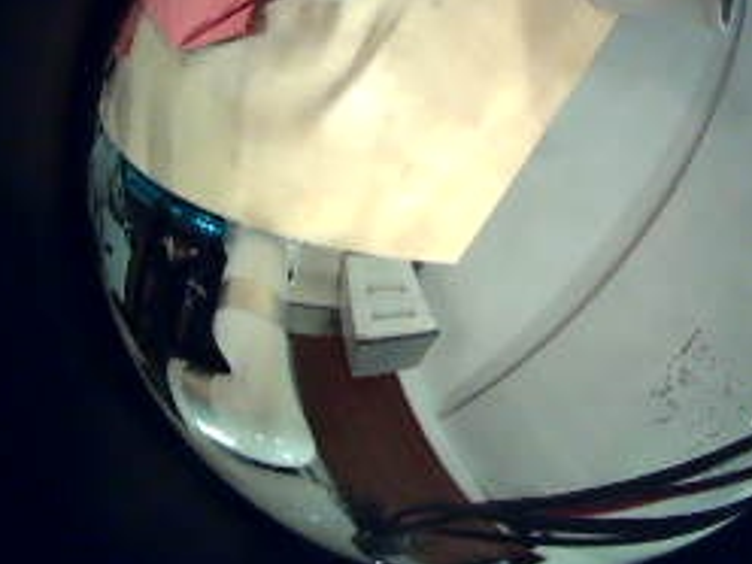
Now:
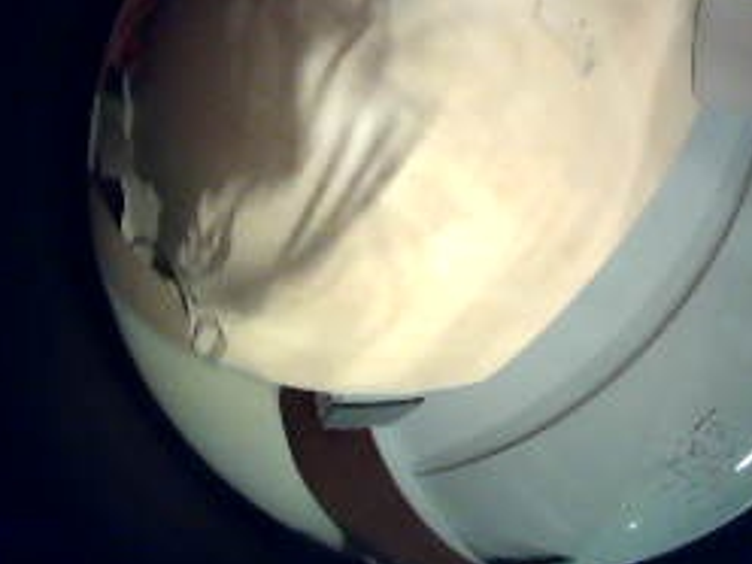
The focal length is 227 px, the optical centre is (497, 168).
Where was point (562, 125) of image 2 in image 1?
[431, 34]
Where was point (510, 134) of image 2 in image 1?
[398, 42]
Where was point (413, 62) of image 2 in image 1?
[347, 20]
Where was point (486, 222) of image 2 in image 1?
[398, 91]
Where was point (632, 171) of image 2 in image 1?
[520, 65]
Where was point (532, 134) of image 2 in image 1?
[411, 40]
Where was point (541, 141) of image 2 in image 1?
[419, 43]
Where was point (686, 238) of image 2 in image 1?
[654, 154]
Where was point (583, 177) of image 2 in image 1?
[463, 65]
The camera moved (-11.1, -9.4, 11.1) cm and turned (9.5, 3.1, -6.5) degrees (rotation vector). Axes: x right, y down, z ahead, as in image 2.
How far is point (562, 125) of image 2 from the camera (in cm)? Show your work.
In image 1: (431, 34)
Lens distortion: too large to triangulate
Depth by eye ≈ 13.5 cm
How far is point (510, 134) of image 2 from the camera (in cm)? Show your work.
In image 1: (398, 42)
Lens distortion: too large to triangulate
Depth by eye ≈ 11.7 cm
